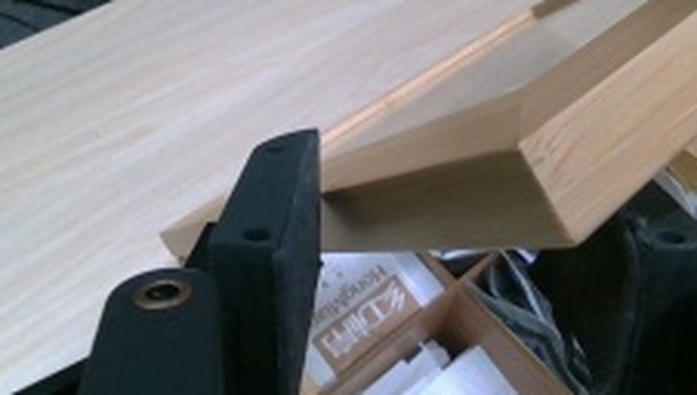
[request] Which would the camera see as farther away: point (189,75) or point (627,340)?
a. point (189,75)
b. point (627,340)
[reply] a. point (189,75)
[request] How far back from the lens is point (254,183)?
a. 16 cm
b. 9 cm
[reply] b. 9 cm
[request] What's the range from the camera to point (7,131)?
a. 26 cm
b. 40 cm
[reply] b. 40 cm
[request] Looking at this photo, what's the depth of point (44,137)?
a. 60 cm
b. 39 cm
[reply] b. 39 cm
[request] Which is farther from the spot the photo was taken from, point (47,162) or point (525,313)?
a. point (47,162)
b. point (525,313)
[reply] a. point (47,162)
